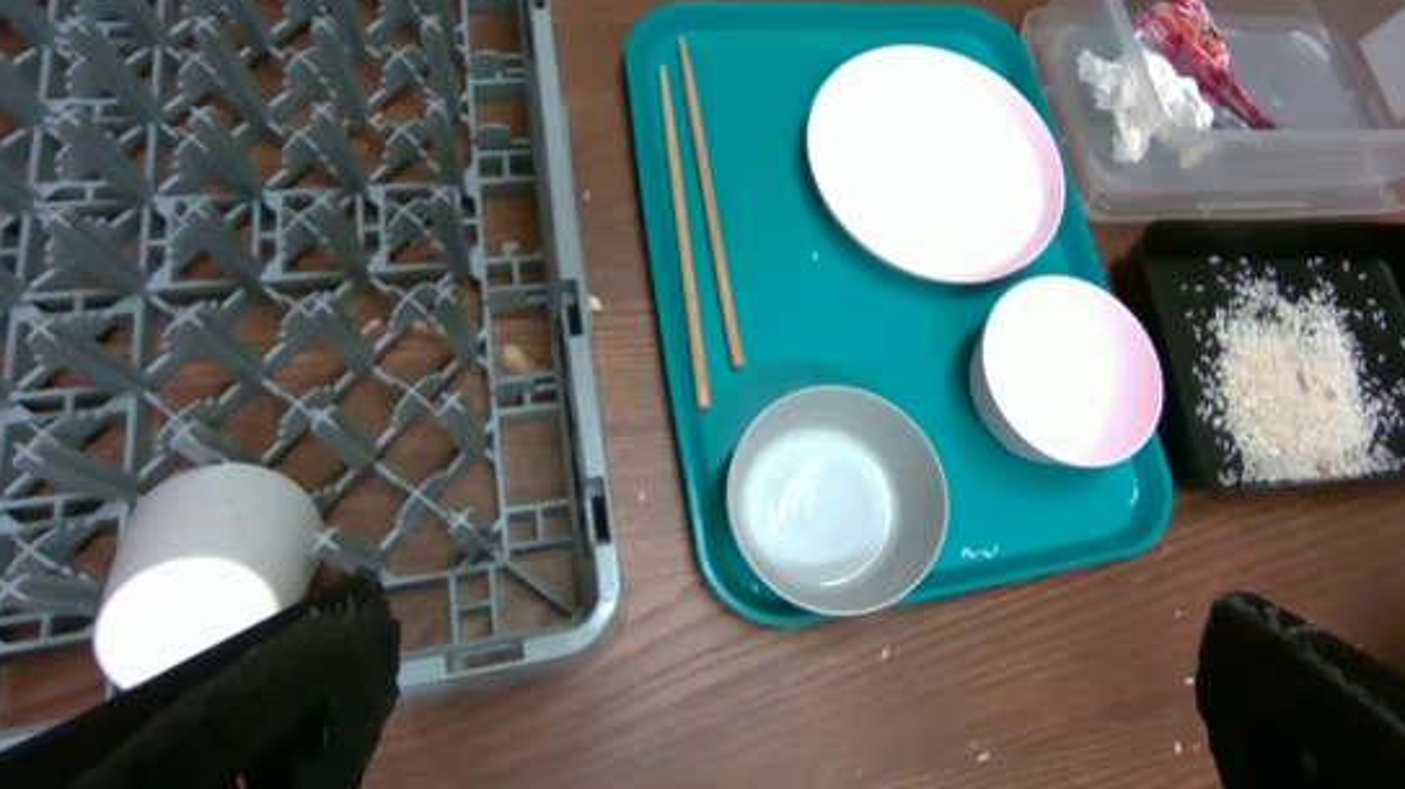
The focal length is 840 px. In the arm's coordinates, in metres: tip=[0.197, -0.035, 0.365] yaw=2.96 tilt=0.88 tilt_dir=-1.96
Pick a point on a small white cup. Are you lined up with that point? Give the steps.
Small white cup: pixel (205, 609)
Spot straight below the gripper: (620, 662)
Gap right in the image ≈ -0.156 m
Gap up in the image ≈ 0.014 m
Image right, in the arm's axes = (cos(yaw), sin(yaw)) = (cos(2.96), sin(2.96)) = (-0.984, 0.181)
Image up, in the arm's axes = (-sin(yaw), cos(yaw)) = (-0.181, -0.984)
Move = gap right · image right + gap up · image up = -0.156 · (-0.984, 0.181) + 0.014 · (-0.181, -0.984) = (0.151, -0.042) m
Goal = tip + move = (0.197, -0.035) + (0.151, -0.042) = (0.348, -0.077) m
Distance to move = √(0.151² + (-0.042)²) = 0.157 m
Lined up (within 0.02 m)? 0.157 ≥ 0.02, so no
